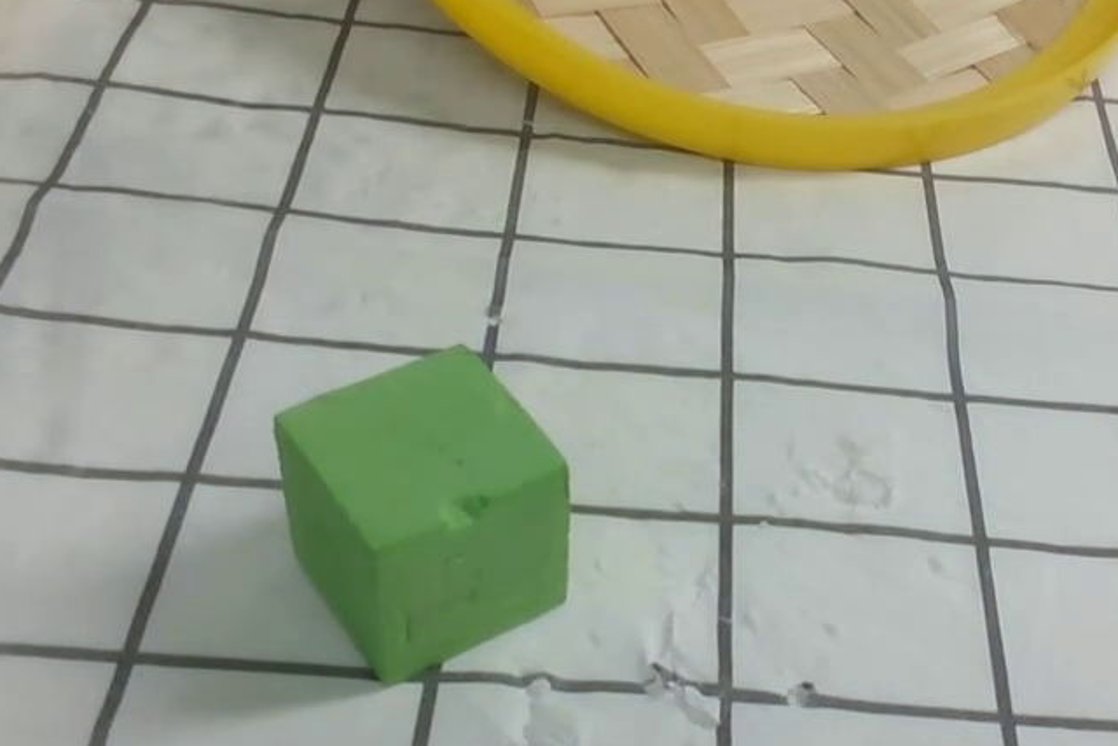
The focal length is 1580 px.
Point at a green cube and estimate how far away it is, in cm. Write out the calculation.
Position in the image: (421, 465)
Edge pixels: (367, 380), (491, 634)
Span in the image = √((491 − 367)² + (634 − 380)²) = 283 px
True span ≈ 4.6 cm
Depth = focal length × true span ÷ span in the image = 1580 × 4.6 ÷ 283 = 25.7 cm
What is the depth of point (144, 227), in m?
0.330
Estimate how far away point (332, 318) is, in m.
0.317
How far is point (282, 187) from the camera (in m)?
0.344
